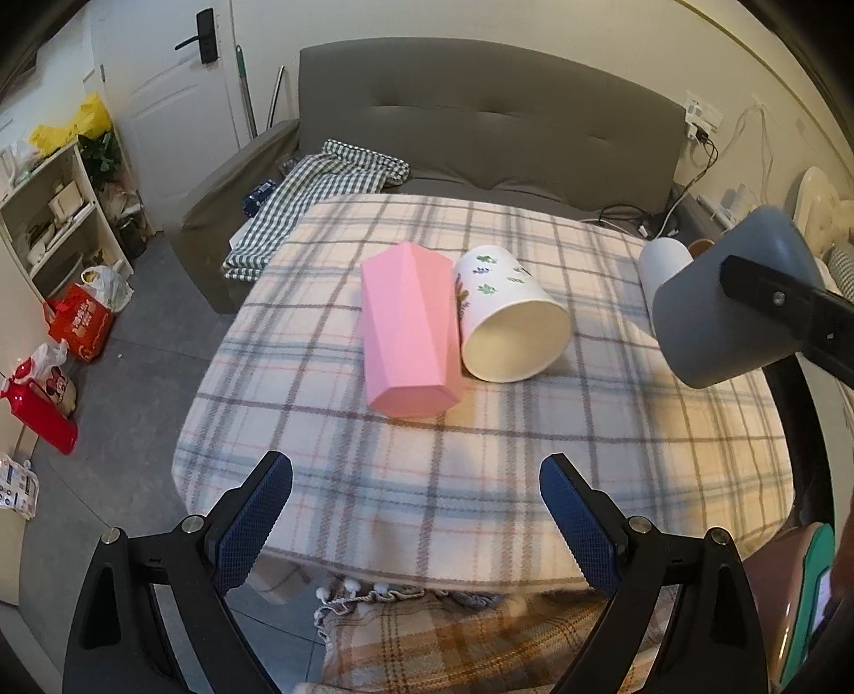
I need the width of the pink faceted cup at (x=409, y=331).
56 millimetres.
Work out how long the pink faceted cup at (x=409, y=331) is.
107 millimetres.
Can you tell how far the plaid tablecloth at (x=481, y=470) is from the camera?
184 millimetres.
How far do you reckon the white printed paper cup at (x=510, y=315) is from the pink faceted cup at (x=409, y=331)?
59 millimetres.
